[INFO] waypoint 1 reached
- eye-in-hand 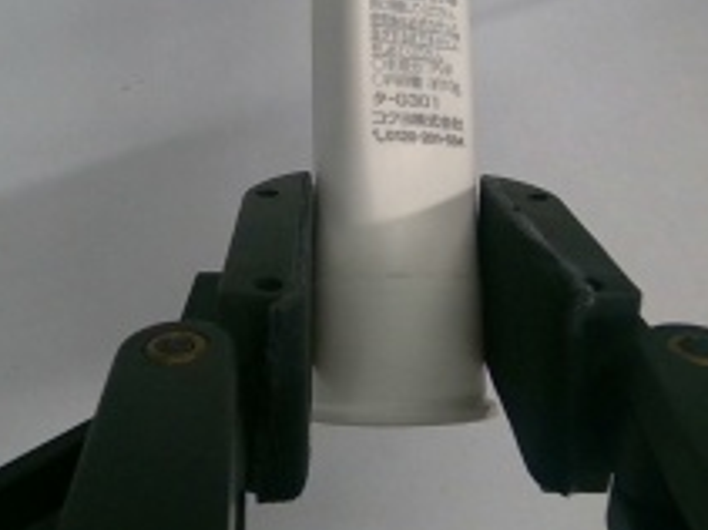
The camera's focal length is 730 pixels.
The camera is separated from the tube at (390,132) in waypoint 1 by 9.7 centimetres.
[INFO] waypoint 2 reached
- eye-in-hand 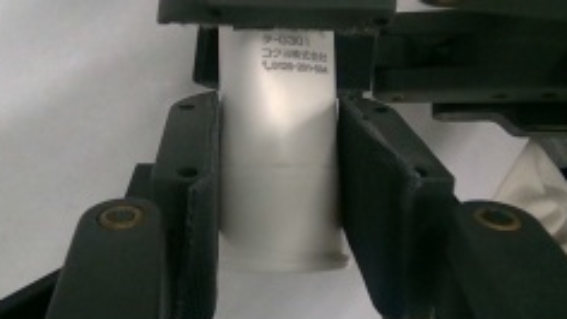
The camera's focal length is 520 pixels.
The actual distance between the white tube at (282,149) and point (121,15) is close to 7.7 centimetres.
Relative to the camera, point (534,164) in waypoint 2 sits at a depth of 23.0 centimetres.
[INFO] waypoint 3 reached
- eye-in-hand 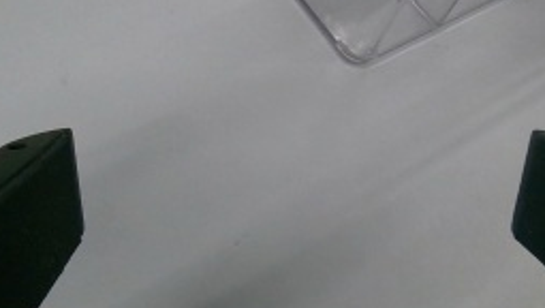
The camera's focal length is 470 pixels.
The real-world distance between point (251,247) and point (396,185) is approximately 5.4 centimetres.
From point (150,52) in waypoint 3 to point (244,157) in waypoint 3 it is 5.2 centimetres.
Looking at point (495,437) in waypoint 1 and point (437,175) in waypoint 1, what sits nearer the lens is point (437,175) in waypoint 1.
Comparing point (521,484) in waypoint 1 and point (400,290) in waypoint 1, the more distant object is point (521,484) in waypoint 1.
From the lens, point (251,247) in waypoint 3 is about 14.2 centimetres away.
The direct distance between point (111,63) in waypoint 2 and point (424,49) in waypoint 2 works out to 8.3 centimetres.
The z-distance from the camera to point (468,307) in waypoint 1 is 9.8 centimetres.
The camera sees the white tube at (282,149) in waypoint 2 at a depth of 9.6 centimetres.
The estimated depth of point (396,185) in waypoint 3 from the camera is 15.7 centimetres.
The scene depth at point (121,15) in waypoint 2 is 14.3 centimetres.
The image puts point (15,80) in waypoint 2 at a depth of 12.8 centimetres.
